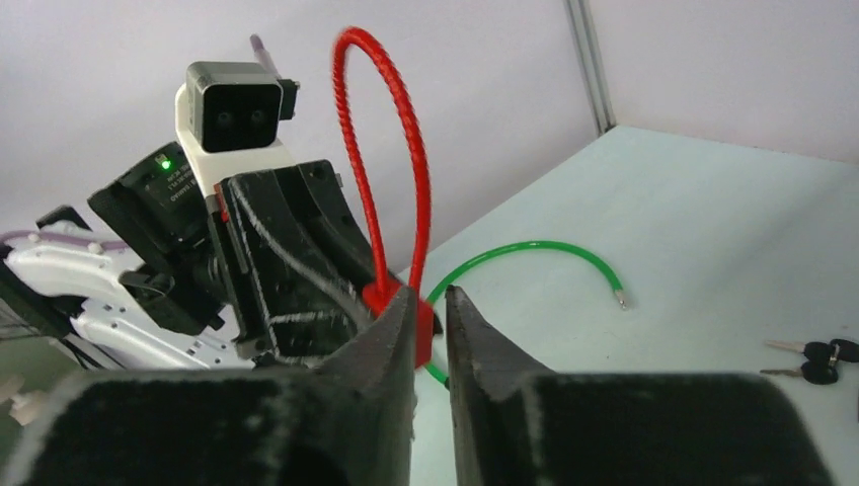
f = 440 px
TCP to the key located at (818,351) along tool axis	9.2 cm.
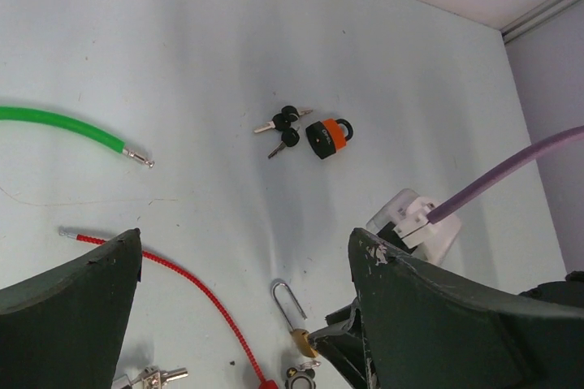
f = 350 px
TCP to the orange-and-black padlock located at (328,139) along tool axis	25.2 cm.
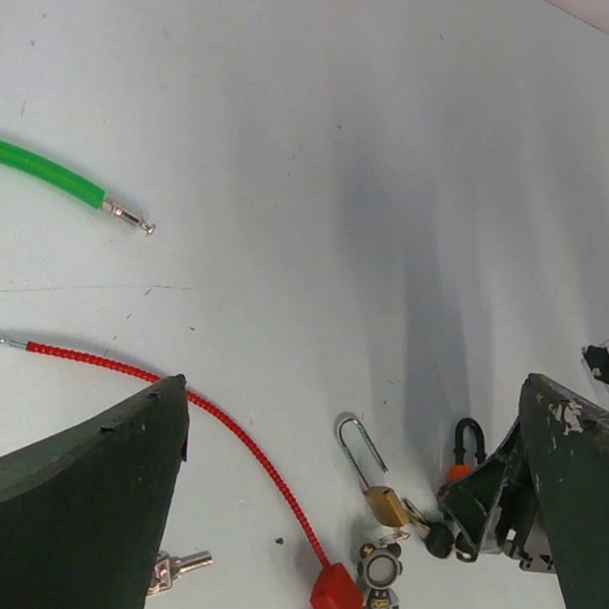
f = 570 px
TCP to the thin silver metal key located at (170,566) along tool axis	1.7 cm.
